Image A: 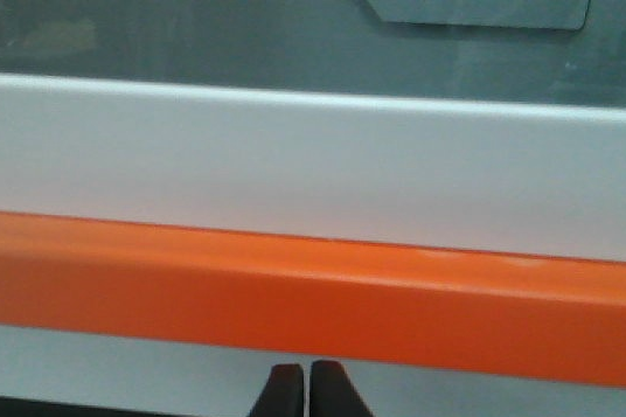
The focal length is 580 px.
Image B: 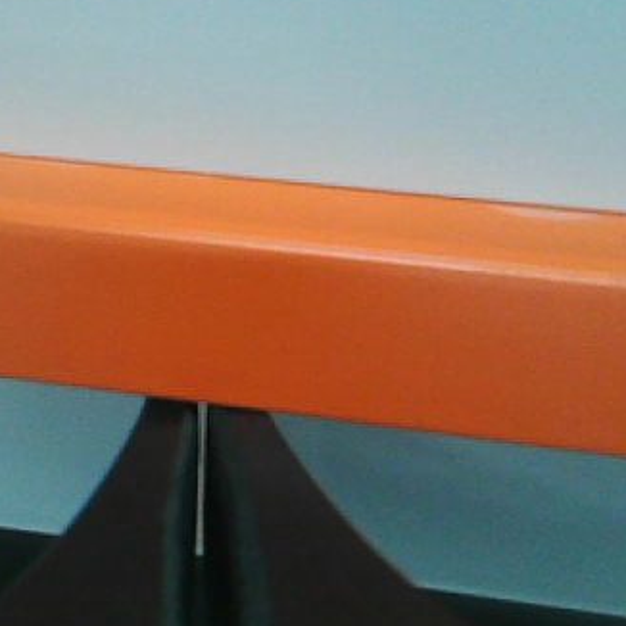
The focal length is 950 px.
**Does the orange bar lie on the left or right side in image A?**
right

